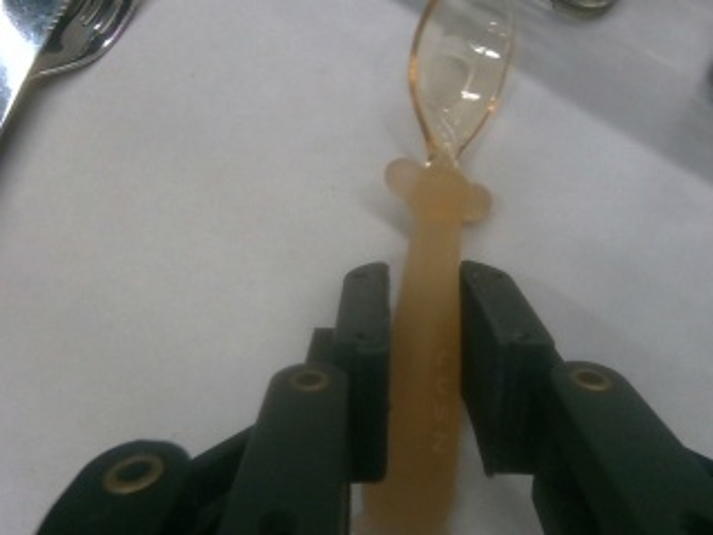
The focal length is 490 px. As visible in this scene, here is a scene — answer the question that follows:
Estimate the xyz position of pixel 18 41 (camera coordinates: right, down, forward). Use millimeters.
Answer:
(-93, -62, 137)

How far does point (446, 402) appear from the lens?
85 mm

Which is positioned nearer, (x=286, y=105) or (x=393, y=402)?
(x=393, y=402)

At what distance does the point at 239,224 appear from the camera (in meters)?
0.126

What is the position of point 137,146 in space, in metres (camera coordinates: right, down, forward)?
(-0.060, -0.033, 0.135)

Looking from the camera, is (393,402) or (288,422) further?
(393,402)

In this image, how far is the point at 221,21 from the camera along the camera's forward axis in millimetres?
146

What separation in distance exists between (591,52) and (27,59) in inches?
6.11

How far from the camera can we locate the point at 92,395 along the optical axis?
0.116 meters

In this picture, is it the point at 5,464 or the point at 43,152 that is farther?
the point at 43,152

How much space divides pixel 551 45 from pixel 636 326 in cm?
8.0

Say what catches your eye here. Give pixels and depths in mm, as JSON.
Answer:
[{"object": "translucent amber spoon", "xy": [442, 210], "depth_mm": 97}]

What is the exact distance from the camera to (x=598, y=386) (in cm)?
6.7

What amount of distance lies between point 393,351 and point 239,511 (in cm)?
4.3

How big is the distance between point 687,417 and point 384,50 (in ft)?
0.394

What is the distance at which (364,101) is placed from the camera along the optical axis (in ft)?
0.436

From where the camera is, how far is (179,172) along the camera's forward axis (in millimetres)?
131

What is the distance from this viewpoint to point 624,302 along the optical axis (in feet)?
0.362
